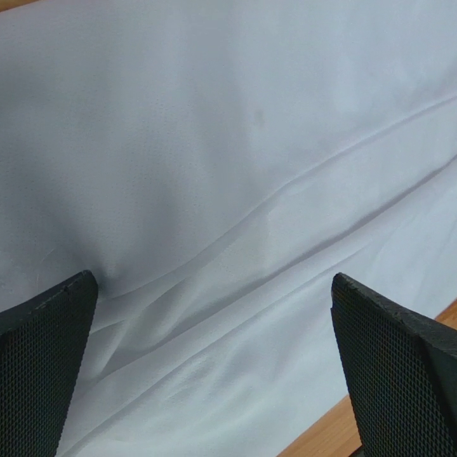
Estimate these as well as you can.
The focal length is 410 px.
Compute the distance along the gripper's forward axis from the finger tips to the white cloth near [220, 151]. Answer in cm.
Still 6cm.
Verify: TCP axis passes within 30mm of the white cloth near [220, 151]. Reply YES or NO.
YES
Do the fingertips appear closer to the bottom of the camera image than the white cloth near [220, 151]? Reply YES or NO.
YES.
